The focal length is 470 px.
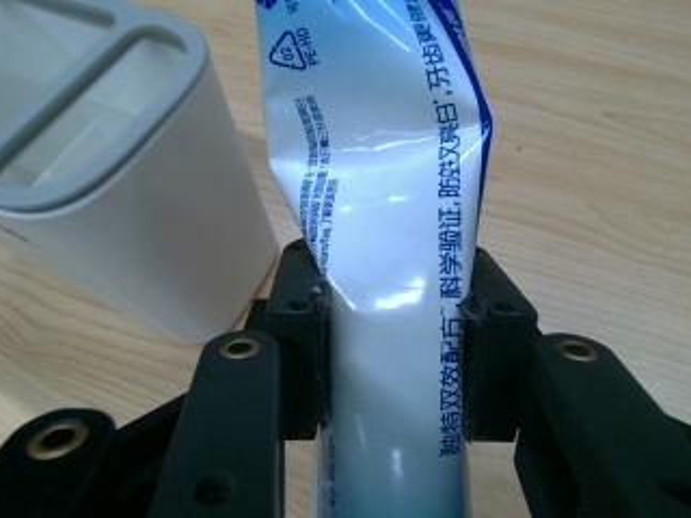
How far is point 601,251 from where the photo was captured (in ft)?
0.70

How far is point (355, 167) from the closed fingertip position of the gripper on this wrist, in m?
0.04

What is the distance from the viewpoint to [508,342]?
73 mm

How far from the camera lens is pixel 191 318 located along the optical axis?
18.5cm

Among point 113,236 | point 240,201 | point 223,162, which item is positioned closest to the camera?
point 113,236

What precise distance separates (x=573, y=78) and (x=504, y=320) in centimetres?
24.9

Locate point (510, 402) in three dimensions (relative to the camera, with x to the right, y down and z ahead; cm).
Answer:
(2.7, 2.4, 7.7)

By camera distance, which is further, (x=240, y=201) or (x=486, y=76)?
(x=486, y=76)

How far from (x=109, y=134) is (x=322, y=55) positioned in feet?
0.29

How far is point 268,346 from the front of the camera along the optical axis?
0.07 metres

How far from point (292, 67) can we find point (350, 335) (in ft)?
0.15

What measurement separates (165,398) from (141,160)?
12.2cm

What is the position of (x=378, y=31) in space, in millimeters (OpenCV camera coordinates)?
(5, -36, 74)

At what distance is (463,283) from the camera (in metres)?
0.08

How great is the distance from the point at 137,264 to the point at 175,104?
0.165 ft

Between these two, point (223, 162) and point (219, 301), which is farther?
point (219, 301)

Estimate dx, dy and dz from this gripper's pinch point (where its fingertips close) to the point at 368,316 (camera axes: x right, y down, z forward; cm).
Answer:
(-0.4, 0.3, -3.5)

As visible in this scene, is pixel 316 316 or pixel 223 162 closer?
pixel 316 316

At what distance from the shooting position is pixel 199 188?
147 millimetres

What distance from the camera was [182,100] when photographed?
0.415 ft

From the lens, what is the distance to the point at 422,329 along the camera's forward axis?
76 millimetres

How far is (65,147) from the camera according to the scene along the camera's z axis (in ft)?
0.43

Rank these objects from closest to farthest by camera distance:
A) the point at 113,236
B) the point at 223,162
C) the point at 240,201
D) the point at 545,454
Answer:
the point at 545,454
the point at 113,236
the point at 223,162
the point at 240,201

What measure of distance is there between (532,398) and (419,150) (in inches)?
1.65

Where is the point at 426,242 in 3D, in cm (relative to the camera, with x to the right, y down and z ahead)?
(1.3, -0.3, 7.6)

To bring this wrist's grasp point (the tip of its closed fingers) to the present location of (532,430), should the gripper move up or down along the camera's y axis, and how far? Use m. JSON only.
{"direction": "down", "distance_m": 0.019}

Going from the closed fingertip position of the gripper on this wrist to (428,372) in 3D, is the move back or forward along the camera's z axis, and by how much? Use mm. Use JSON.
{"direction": "back", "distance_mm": 36}
